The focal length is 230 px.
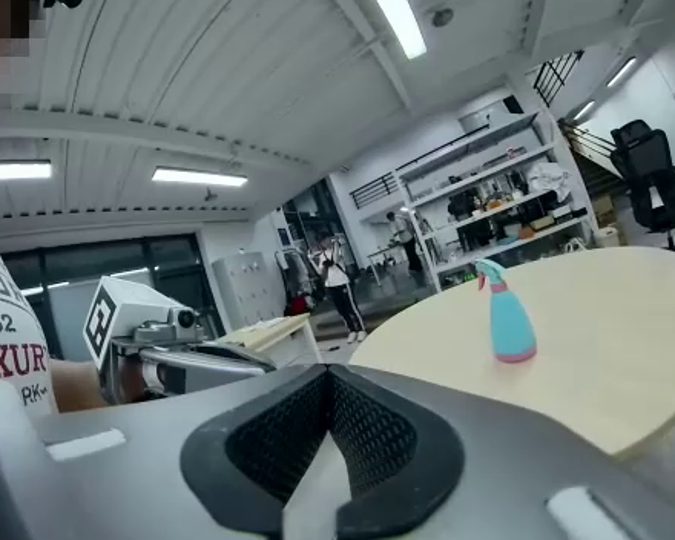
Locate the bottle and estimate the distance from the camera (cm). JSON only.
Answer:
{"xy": [508, 321], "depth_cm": 36.4}

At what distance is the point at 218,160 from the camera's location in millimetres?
2541

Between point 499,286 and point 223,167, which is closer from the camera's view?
point 499,286

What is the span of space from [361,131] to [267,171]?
1571 mm

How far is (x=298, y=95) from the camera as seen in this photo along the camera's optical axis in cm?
198.7

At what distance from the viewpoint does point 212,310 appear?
12.581ft

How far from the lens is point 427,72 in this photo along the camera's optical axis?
6.956 feet

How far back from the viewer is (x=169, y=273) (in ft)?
10.94

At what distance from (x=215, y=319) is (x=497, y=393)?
14.270ft

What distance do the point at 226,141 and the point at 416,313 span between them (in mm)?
2647

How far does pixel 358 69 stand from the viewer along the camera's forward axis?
73.12 inches

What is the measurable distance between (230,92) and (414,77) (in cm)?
210.9

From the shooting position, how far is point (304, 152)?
319.9 cm

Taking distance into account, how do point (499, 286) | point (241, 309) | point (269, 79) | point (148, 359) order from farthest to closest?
1. point (241, 309)
2. point (269, 79)
3. point (499, 286)
4. point (148, 359)

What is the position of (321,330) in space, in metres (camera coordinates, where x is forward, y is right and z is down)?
(3.814, -0.264, 1.012)

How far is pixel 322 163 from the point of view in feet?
11.38

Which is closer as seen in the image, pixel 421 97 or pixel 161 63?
pixel 161 63

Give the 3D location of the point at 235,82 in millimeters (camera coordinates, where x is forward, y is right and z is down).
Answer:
(1522, -883, -1614)
